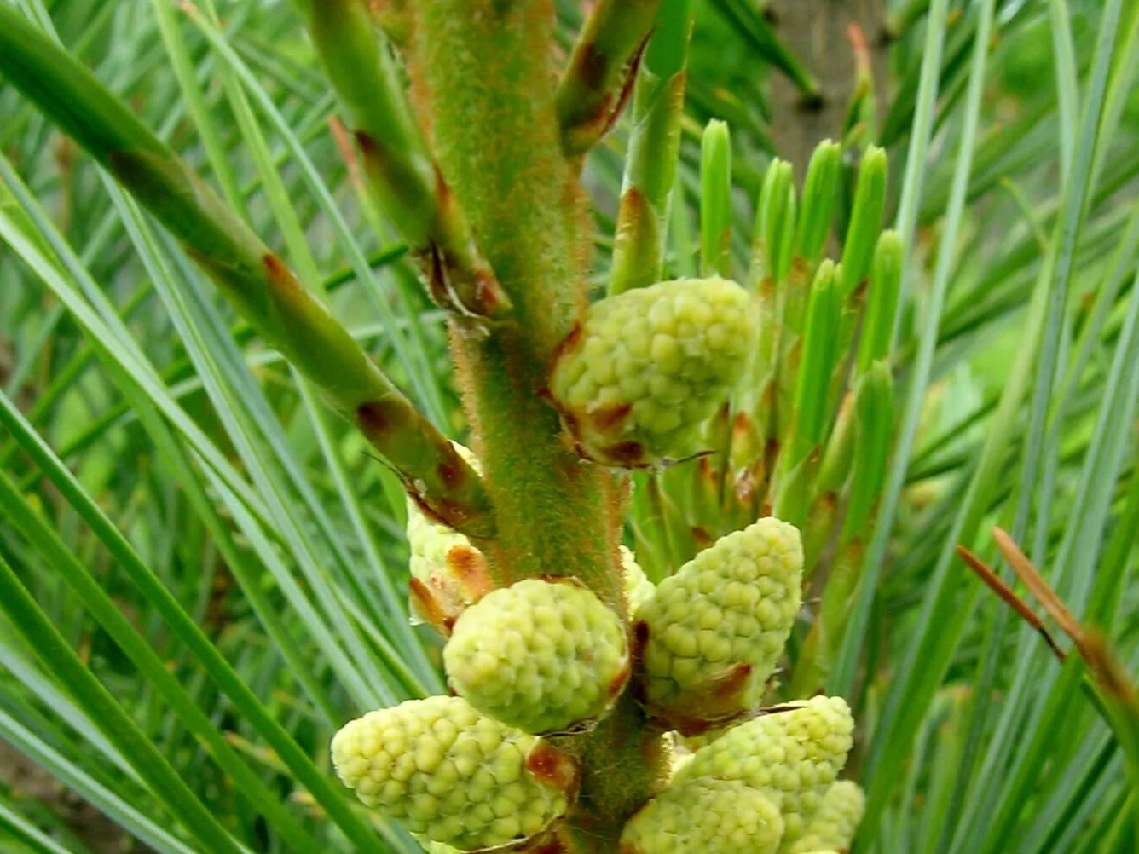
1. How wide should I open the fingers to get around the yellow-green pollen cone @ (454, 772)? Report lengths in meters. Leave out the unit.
0.007
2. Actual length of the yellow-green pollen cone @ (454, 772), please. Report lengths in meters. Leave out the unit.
0.012
